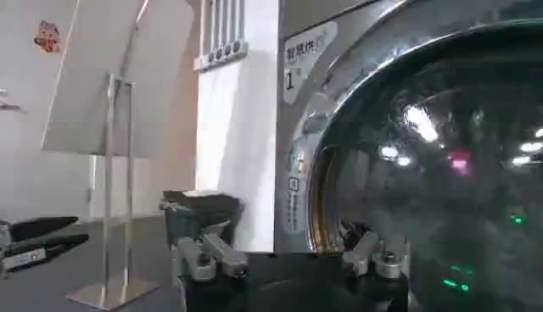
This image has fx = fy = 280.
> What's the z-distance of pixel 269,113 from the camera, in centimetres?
171.2 centimetres
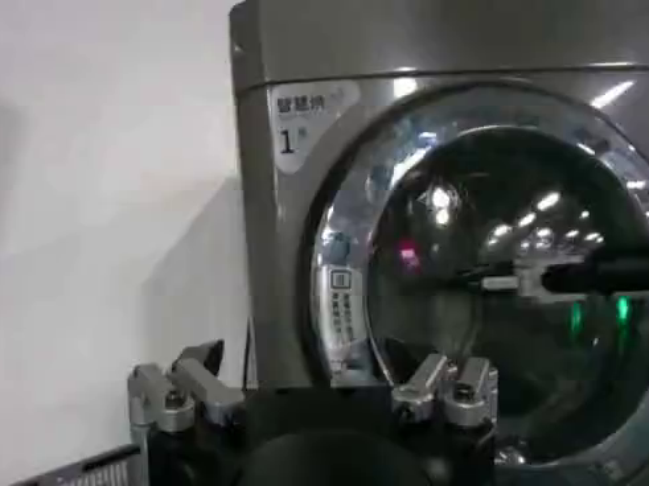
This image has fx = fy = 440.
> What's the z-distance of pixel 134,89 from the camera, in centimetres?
137.5 centimetres
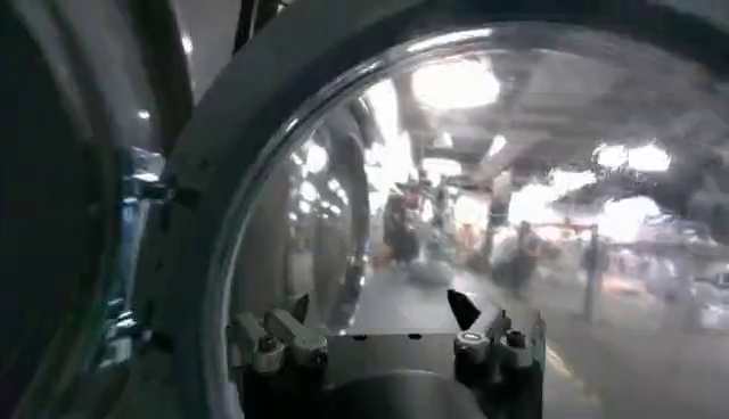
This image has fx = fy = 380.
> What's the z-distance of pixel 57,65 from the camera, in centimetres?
24.3 centimetres
